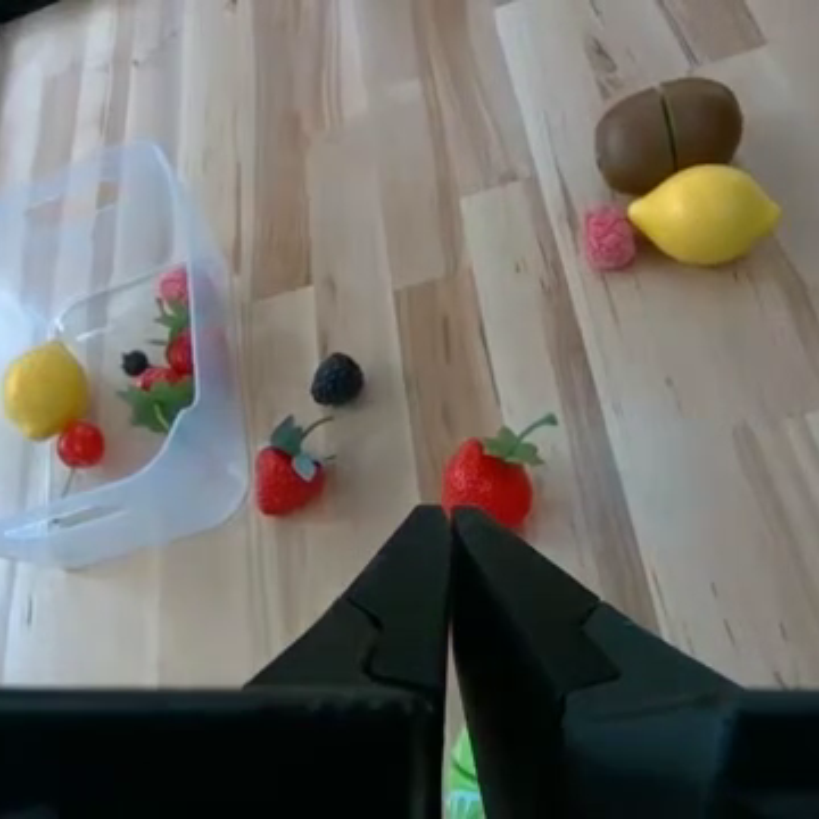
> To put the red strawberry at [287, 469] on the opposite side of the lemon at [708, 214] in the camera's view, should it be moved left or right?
right
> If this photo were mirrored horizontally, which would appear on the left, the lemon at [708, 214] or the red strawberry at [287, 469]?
the lemon
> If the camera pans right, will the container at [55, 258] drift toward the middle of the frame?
no
